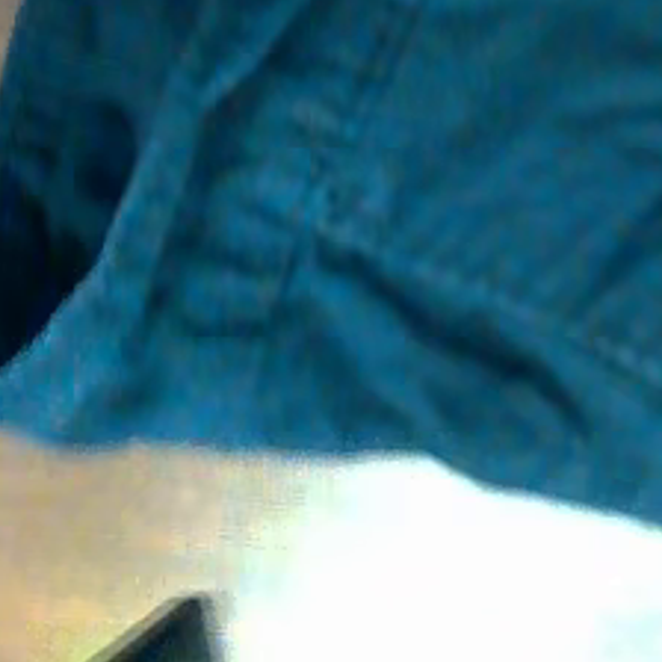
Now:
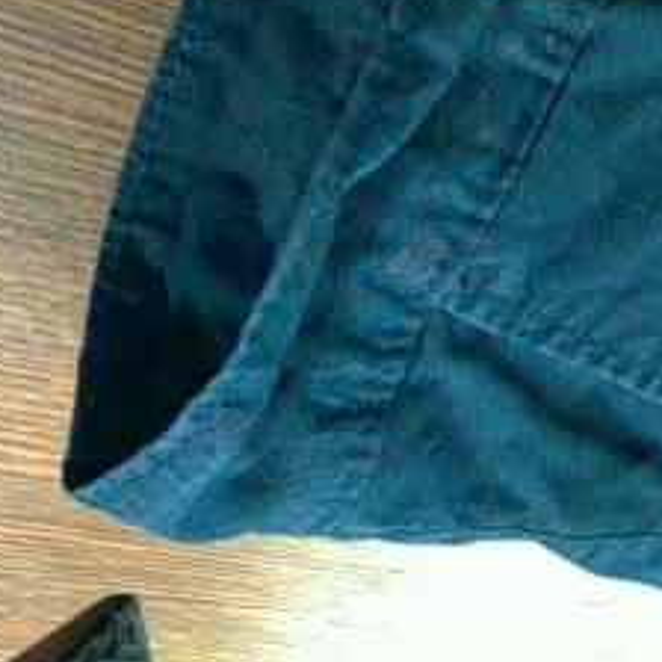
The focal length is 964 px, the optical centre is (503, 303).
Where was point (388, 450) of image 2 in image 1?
[268, 364]
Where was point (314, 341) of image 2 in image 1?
[188, 256]
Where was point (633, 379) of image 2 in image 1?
[508, 296]
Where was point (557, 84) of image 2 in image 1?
[411, 6]
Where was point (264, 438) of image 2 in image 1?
[143, 352]
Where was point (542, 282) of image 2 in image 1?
[410, 199]
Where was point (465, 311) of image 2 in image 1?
[336, 228]
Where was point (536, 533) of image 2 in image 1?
[424, 445]
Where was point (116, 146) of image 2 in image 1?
out of view
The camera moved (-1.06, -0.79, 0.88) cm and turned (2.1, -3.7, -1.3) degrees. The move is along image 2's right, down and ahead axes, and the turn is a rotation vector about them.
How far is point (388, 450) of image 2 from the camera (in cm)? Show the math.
Match in image 1: (268, 364)
Lens distortion: small
With the camera's turn undone = (268, 364) rotated by (-2.1, 3.7, 1.3) degrees = (331, 394)
Shift in x = 331 - 388 = -57 px
Pixels from centre = 331 - 503 = -172 px
Depth = (focal length × move right - pixels from centre × move ahead) / shift = (964 × (-1.06) - (-172) × 0.88) / (-57) = (-1021.84 - (-151.36)) / (-57) = -870.48 / (-57) = 15.3 cm
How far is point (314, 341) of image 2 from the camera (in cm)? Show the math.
Match in image 1: (188, 256)
Lens distortion: small
With the camera's turn undone = (188, 256) rotated by (-2.1, 3.7, 1.3) degrees = (257, 286)
Shift in x = 257 - 314 = -57 px
Pixels from centre = 257 - 503 = -246 px
Depth = (focal length × move right - pixels from centre × move ahead) / shift = (964 × (-1.06) - (-246) × 0.88) / (-57) = (-1021.84 - (-216.48)) / (-57) = -805.36 / (-57) = 14.1 cm
